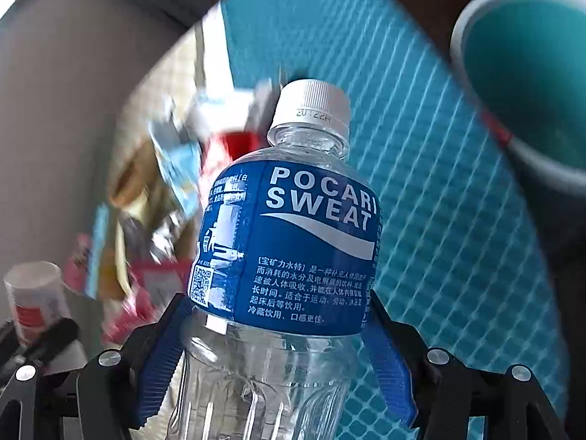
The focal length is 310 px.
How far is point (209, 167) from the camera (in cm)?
21.8
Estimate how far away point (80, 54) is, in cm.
62.9
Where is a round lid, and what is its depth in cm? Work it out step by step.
Location: (314, 103)
Edge pixels: (278, 101), (350, 114)
Apparent size = sqrt((350 - 278)^2 + (114 - 101)^2) = 73 px
True size ≈ 2.8 cm
Distance from the camera = focal length * true size / apparent size = 310 * 2.8 / 73 = 11.9 cm
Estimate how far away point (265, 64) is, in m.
0.288
